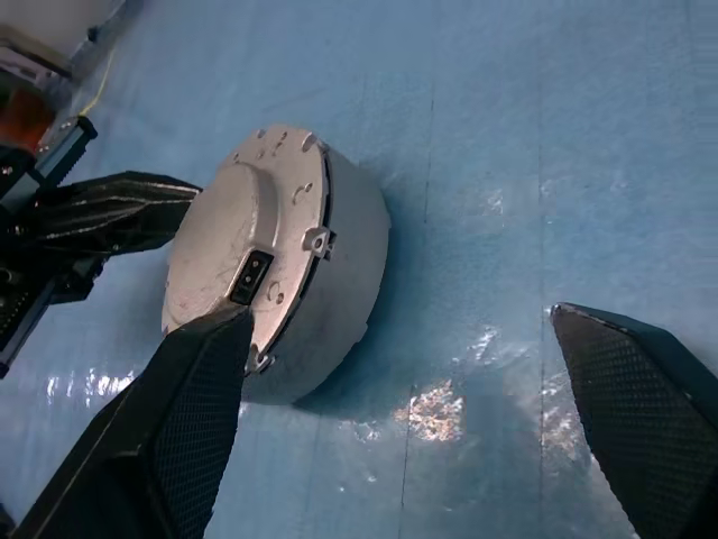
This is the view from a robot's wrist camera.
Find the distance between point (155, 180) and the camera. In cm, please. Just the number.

17.4

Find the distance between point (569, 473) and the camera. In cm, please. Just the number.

10.4

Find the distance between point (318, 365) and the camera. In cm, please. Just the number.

13.9

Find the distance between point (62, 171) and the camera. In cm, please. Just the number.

19.8

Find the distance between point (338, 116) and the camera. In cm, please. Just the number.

21.6

